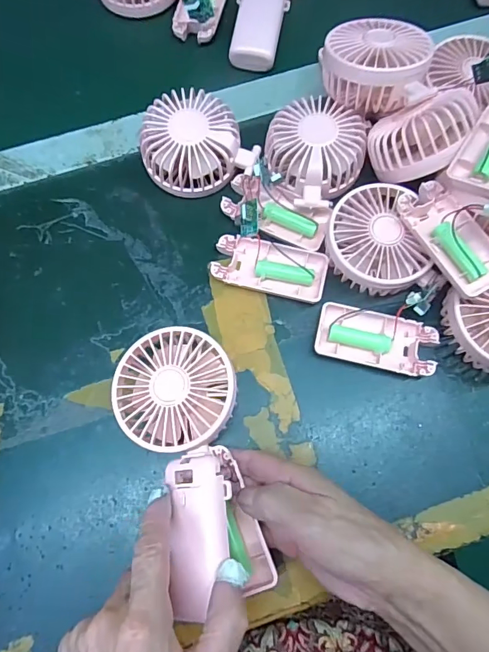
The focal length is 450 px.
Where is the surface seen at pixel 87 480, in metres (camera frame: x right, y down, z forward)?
(-0.118, 0.116, 0.335)

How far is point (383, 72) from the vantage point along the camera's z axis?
0.346 metres

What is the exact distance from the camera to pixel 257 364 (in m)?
0.359

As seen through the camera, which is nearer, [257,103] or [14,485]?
[14,485]

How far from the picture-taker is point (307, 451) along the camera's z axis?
339mm

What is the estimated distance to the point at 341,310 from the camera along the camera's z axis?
358 mm

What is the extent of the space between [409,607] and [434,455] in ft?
0.390

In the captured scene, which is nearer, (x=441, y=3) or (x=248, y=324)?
(x=248, y=324)

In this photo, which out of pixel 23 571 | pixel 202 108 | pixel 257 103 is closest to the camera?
pixel 23 571

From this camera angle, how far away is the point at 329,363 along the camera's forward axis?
361mm

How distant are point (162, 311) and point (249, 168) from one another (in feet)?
0.478

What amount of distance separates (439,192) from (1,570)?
0.429m

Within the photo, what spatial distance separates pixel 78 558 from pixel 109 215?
10.98 inches

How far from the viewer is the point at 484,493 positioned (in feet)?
1.080

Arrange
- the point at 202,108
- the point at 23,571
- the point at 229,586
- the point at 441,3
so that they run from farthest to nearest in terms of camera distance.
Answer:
the point at 441,3, the point at 202,108, the point at 23,571, the point at 229,586

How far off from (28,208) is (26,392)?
166 mm

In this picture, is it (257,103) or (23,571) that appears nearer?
(23,571)

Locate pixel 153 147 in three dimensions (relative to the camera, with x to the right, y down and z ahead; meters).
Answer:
(-0.076, -0.149, 0.374)

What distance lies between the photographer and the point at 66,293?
37.9 centimetres

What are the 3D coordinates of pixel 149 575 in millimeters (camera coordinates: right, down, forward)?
(-49, 128, 229)

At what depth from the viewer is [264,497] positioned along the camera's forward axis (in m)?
0.268

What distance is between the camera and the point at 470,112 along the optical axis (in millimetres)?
338

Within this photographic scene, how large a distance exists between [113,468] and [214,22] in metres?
0.440
